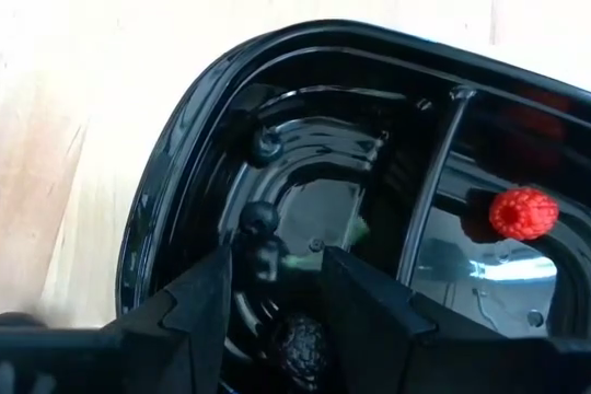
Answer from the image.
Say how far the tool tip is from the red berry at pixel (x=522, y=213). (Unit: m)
0.116 m
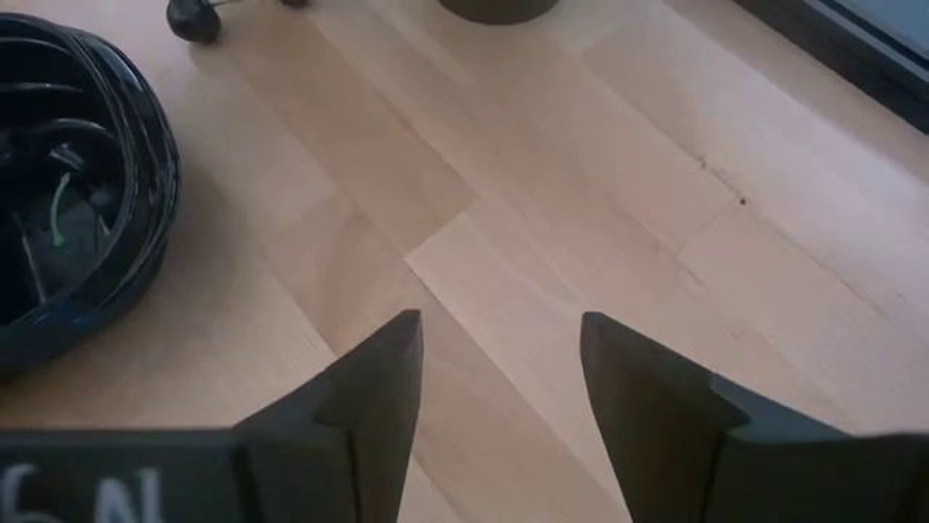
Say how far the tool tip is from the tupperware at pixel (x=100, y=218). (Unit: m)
0.208 m
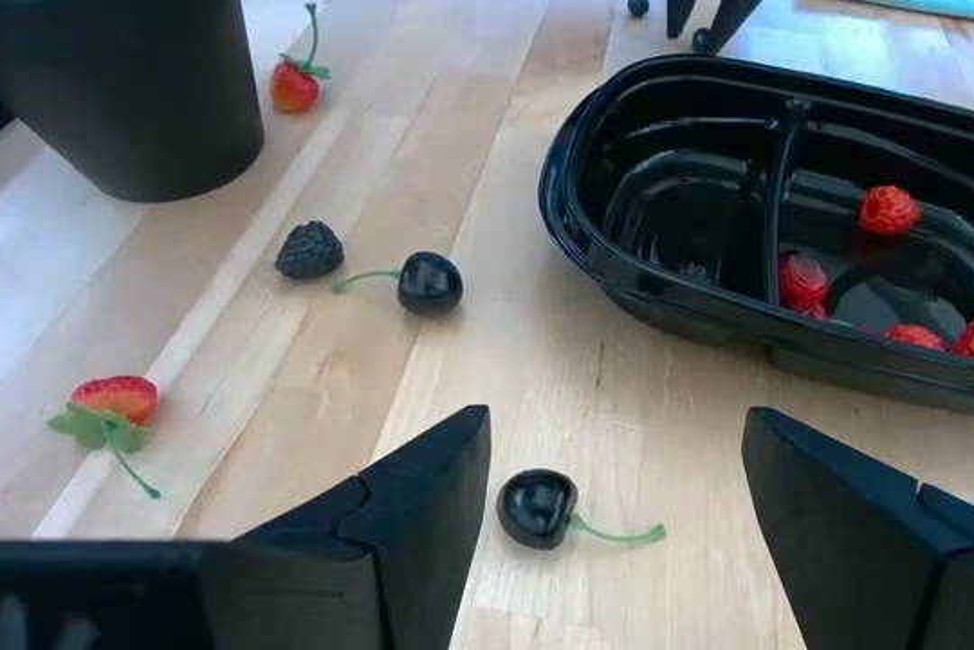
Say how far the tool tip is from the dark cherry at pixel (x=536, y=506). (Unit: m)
0.081 m
